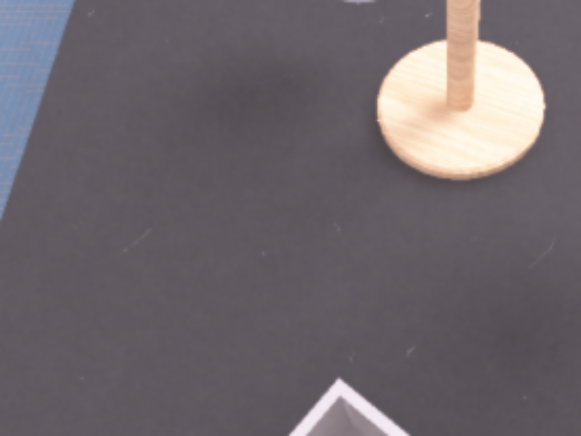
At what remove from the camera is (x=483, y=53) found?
65.2 cm

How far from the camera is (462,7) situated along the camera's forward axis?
1.716 ft

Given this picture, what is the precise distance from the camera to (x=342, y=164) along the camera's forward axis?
25.16 inches

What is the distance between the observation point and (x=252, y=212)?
2.073 feet

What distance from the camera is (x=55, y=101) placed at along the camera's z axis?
2.367 feet
